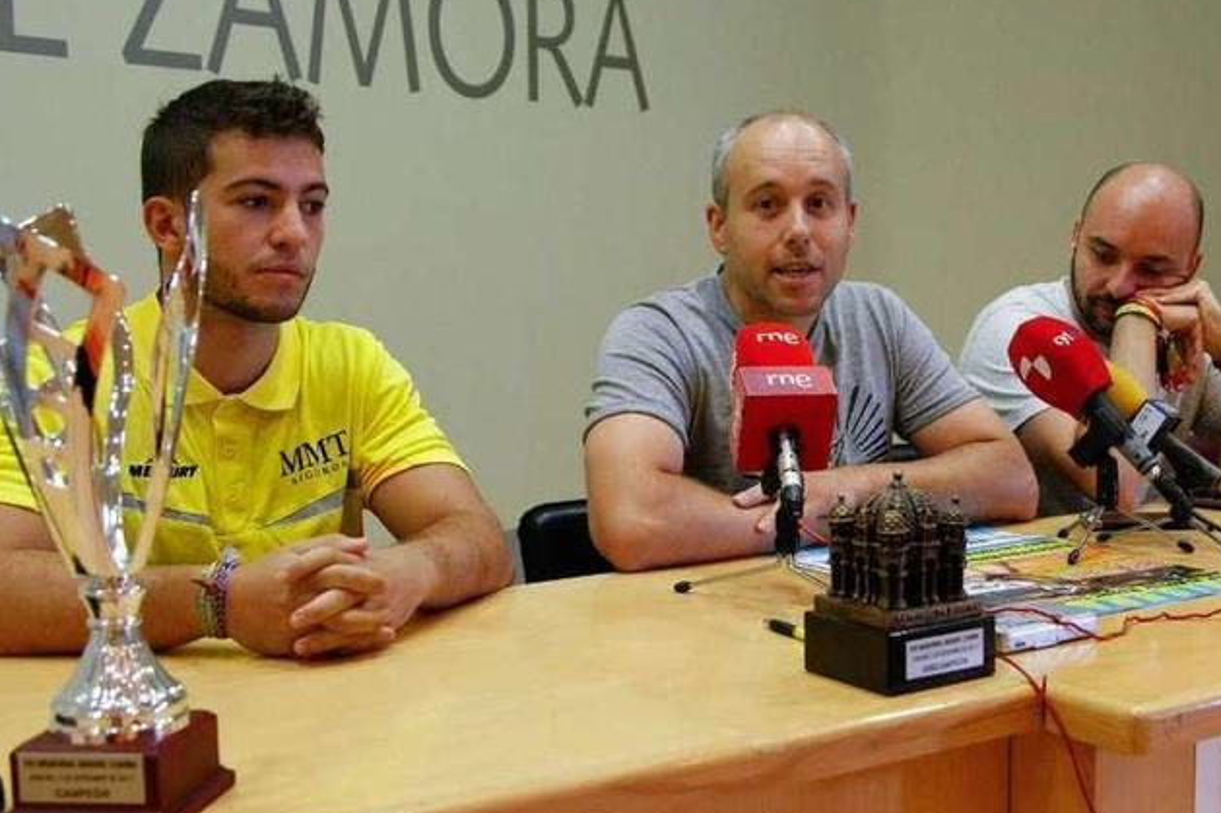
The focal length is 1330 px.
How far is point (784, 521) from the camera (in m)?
1.40
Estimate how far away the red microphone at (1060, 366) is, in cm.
161.3
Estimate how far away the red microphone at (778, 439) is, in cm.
143.1
